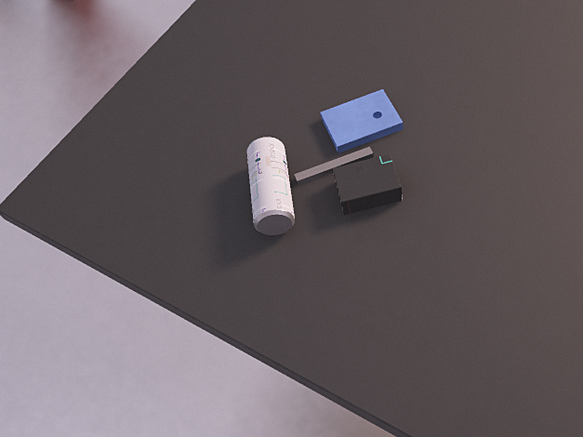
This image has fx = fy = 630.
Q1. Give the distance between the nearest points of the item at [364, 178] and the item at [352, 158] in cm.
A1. 1.7

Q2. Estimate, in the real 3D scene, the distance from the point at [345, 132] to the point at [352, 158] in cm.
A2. 4.5

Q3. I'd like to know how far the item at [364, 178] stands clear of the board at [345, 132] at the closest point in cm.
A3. 4.8

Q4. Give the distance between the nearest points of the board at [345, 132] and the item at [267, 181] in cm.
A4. 6.9

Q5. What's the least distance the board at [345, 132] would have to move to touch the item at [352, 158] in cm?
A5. 1.5

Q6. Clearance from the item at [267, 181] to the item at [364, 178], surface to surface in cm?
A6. 5.9

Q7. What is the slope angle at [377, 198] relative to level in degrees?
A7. 89

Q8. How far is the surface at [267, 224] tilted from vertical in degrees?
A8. 0

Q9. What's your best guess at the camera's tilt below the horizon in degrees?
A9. 53

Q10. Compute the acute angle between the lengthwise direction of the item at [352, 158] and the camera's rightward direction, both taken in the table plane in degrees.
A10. 17

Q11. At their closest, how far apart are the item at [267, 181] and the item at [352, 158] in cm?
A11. 1.1

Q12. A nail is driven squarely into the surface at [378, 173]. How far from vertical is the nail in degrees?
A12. 0

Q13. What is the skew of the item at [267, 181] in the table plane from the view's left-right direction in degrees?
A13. 84

